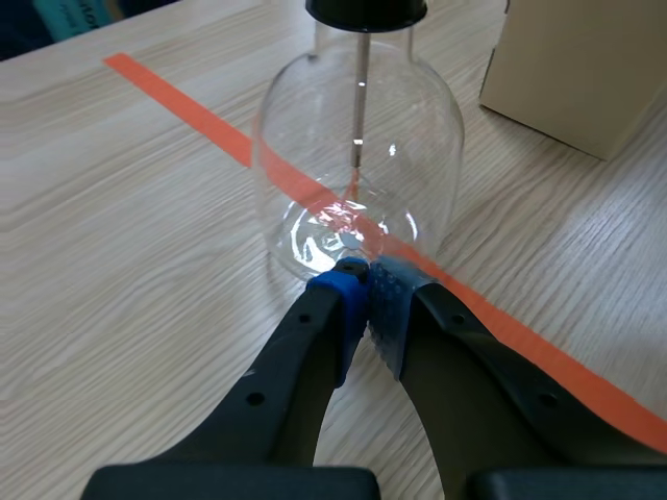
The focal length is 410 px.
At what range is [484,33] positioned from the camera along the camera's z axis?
369 mm

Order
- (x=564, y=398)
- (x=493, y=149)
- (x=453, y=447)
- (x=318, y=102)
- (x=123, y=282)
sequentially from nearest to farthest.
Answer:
(x=564, y=398), (x=453, y=447), (x=318, y=102), (x=123, y=282), (x=493, y=149)

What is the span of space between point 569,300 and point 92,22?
526 millimetres

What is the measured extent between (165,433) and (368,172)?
130 millimetres

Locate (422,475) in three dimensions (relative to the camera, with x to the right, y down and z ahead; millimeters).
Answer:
(32, 81, 152)

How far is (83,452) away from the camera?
0.158m

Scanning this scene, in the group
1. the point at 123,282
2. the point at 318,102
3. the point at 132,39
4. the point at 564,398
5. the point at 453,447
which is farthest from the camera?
the point at 132,39

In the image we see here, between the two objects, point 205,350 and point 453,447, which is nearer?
point 453,447

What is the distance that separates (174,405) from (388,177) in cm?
12.7

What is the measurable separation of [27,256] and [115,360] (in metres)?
0.090

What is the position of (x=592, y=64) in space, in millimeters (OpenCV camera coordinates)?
(147, -112, 232)

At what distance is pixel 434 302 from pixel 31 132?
0.321m

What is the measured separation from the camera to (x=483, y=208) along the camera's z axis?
23.6 cm

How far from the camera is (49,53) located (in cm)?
36.0

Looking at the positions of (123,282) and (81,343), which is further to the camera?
(123,282)

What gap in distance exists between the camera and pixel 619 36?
0.216 metres

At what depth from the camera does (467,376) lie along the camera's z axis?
0.081 m

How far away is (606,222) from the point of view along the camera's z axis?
22.8 centimetres

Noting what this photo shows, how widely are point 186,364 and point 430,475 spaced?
0.363 feet

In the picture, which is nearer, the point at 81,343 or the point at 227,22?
the point at 81,343

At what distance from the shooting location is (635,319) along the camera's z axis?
19.1 cm

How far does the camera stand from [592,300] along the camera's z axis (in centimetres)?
19.7

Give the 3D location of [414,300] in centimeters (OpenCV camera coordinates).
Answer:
(1.9, 1.0, 10.2)
